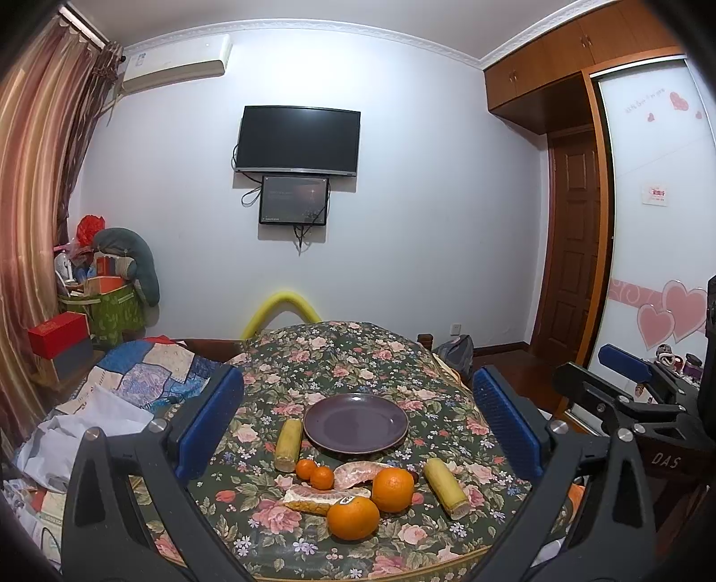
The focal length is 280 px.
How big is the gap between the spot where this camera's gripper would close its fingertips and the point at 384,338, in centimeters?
80.4

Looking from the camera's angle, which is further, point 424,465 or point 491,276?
point 491,276

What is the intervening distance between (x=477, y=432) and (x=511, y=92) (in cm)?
213.7

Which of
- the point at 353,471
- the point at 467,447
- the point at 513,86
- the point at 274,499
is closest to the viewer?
the point at 274,499

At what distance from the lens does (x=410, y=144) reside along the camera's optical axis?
1.645 metres

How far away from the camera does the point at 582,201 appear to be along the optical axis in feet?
5.095

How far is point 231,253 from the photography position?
1.539 m

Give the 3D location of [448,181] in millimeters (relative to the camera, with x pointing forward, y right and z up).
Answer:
(1760, 629, 751)

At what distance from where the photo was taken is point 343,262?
1713mm

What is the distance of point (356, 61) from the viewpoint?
1.431 m

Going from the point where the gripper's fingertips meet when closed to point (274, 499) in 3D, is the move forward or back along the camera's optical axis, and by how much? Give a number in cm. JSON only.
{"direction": "forward", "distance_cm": 14.2}

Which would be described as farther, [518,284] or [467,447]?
[518,284]

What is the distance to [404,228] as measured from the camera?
5.774 feet

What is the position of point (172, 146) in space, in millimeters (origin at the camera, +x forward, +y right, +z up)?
(1293, -1204, 917)

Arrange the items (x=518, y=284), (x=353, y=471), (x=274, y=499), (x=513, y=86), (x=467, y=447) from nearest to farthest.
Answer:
(x=274, y=499) → (x=353, y=471) → (x=467, y=447) → (x=513, y=86) → (x=518, y=284)

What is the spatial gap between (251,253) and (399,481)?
1.537 m

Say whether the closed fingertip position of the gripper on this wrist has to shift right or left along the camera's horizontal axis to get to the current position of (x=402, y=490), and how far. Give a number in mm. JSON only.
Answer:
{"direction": "right", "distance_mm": 54}

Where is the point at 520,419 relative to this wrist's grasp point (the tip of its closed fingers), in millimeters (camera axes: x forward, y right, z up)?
(-53, 57, -12)

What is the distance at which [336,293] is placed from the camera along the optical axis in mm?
1747

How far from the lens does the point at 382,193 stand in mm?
1678

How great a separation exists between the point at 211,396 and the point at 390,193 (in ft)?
5.742

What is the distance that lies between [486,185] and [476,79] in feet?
3.184

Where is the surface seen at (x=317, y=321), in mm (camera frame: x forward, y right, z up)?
(1728, -260, -203)

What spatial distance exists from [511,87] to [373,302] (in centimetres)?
192.2

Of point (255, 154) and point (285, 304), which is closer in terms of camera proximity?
point (255, 154)

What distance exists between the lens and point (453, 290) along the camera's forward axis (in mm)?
1951

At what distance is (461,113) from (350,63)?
89.5 centimetres
